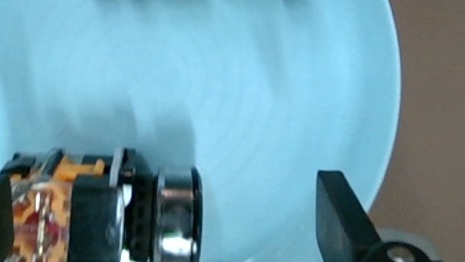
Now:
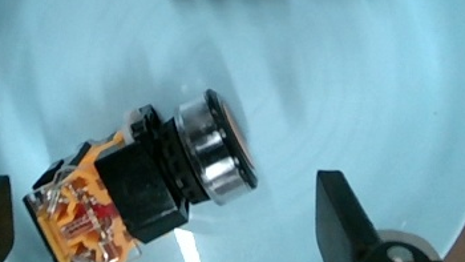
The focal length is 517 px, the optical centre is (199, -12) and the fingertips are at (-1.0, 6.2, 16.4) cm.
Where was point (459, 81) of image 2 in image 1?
[365, 87]
